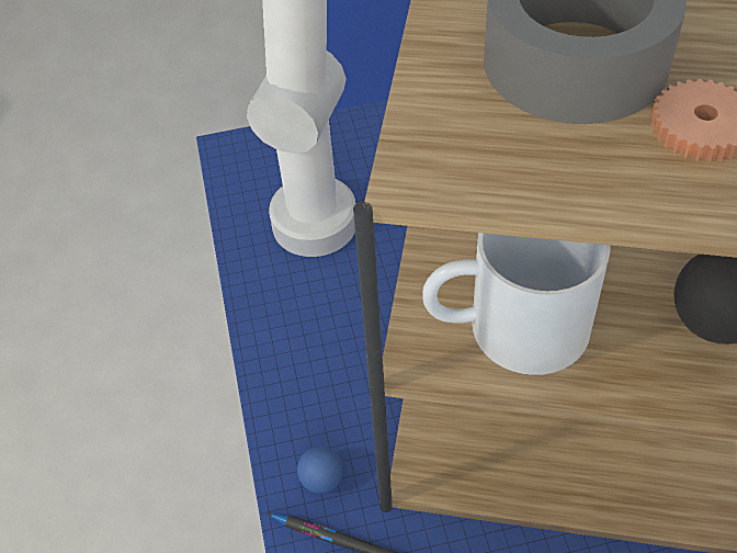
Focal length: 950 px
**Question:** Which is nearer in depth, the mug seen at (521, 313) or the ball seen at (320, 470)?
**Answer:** the mug

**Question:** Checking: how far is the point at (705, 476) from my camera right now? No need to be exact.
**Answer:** 81 centimetres

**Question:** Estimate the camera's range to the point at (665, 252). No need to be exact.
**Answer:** 73 centimetres

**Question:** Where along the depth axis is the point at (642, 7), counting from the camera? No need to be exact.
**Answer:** 57 centimetres

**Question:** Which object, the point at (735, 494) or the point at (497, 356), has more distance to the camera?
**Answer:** the point at (735, 494)

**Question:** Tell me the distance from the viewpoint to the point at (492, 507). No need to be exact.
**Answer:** 81 centimetres

